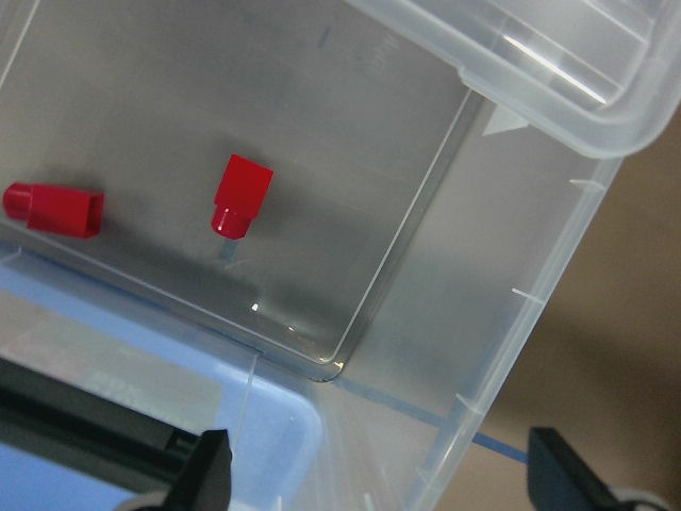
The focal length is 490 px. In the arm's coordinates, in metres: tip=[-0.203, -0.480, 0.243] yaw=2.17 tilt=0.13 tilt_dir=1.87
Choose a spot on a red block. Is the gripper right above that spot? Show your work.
Red block: at (60, 210)
Going straight down, the gripper lands at: (320, 285)
Error right in the picture ≈ -0.176 m
Error up in the picture ≈ 0.066 m
Picture right, in the arm's axes = (cos(yaw), sin(yaw)) = (cos(2.17), sin(2.17)) = (-0.564, 0.826)
Picture up, in the arm's axes = (-sin(yaw), cos(yaw)) = (-0.826, -0.564)
Move = error right × picture right + error up × picture up = -0.176 × (-0.564, 0.826) + 0.066 × (-0.826, -0.564) = (0.045, -0.183) m
Goal = tip + move = (-0.203, -0.480) + (0.045, -0.183) = (-0.158, -0.663) m
Distance to move = √(0.045² + (-0.183)²) = 0.188 m
Lined up (within 0.02 m)? 0.188 ≥ 0.02, so no
